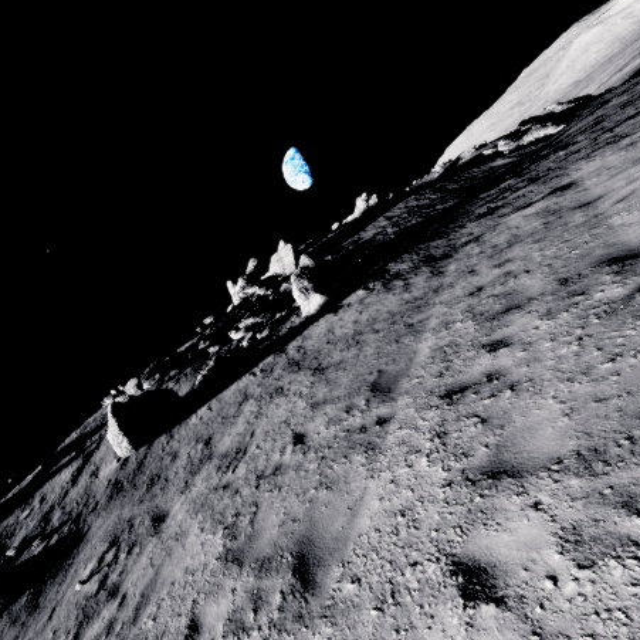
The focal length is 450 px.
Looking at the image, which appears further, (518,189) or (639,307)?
(518,189)

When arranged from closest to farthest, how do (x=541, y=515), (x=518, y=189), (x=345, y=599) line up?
1. (x=541, y=515)
2. (x=345, y=599)
3. (x=518, y=189)

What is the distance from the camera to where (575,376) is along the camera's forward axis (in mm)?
4849

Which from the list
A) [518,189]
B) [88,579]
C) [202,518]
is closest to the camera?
[202,518]

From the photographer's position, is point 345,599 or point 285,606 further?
point 285,606

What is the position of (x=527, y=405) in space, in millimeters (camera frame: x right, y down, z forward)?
(2145, 924, 4961)

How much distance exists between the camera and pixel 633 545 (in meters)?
2.83

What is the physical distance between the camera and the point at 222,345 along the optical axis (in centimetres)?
2371

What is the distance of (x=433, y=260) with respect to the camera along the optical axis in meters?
16.1

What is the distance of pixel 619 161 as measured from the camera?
11553 mm

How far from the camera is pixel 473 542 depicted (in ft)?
12.3

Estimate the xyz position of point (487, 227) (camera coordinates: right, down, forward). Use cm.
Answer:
(511, -277, 1522)

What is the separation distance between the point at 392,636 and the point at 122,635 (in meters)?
5.66

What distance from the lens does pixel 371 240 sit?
96.3 feet

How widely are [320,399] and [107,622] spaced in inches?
237

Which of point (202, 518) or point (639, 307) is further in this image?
point (202, 518)

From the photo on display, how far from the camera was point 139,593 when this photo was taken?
7.57 m

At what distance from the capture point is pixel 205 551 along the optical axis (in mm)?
7252

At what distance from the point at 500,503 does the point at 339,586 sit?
6.11ft

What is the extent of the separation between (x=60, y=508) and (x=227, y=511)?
11008 mm

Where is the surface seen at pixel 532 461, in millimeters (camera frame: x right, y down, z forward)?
(1842, 1266, 4092)

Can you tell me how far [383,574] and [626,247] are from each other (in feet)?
18.5

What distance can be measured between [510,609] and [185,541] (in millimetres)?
6912
